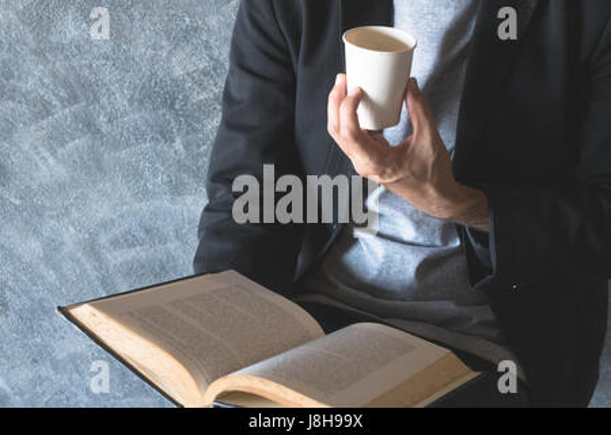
- Camera distance of the white paper cup at x=379, y=72 (m)?
= 1.027
- Estimate the camera's range to the open book at x=262, y=350. (in m)
= 1.044
- Could you tell me how long the white paper cup at x=379, y=72 is in the real world (m)?
= 0.097
